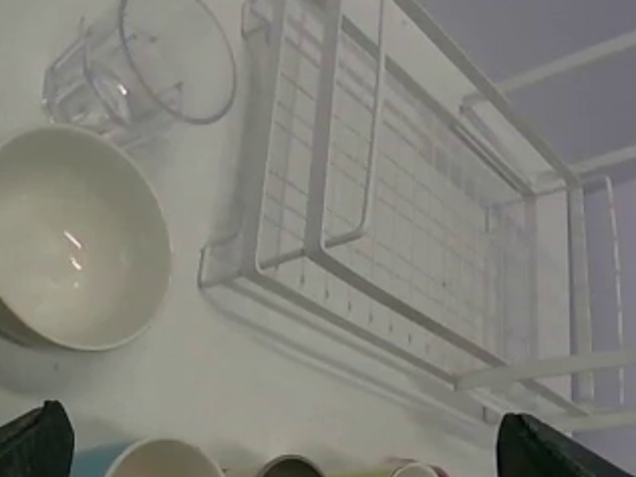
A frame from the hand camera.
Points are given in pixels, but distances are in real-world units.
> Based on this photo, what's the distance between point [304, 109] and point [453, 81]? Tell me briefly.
~295mm
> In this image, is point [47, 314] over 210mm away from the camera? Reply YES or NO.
YES.
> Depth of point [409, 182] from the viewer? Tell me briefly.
Somewhere near 785mm.
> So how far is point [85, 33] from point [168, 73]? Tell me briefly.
Just about 56mm.
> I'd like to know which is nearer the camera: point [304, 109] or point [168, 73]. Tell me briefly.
point [168, 73]
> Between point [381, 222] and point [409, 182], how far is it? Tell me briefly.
Straight line: 77mm.
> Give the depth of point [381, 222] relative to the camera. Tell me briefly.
Close to 727mm.
